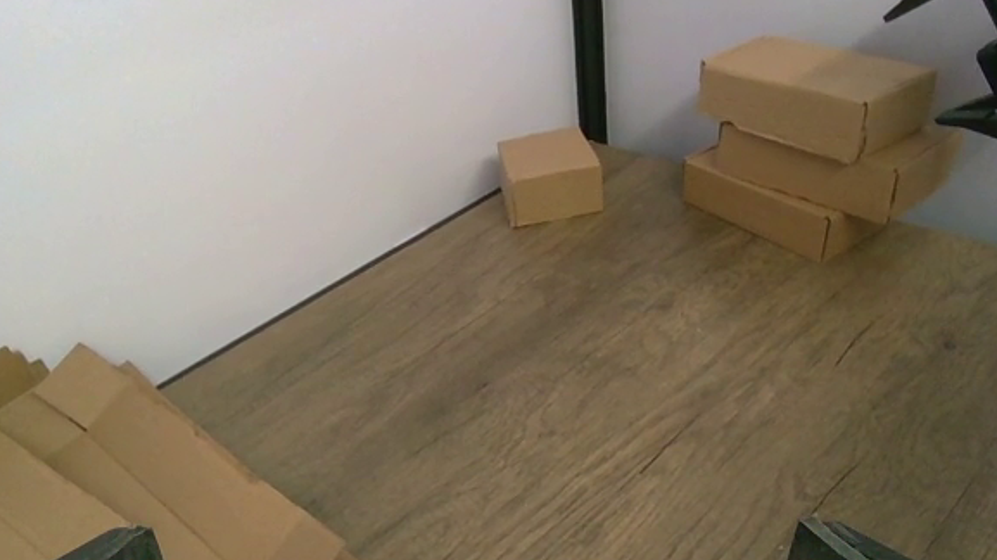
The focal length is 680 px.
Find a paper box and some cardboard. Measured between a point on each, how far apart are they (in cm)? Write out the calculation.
Paper box: pixel (876, 187), depth ≈ 57.5 cm
Cardboard: pixel (812, 230), depth ≈ 63.2 cm
Gap across the image ≈ 4.0 cm
Depth gap = 63.2 - 57.5 = 5.7 cm
Total distance = √(gap across the image² + depth gap²) = √(4.0² + 5.7²) = 7.0 cm
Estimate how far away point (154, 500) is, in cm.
51.5
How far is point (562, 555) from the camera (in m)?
0.44
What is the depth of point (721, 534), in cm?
43.3
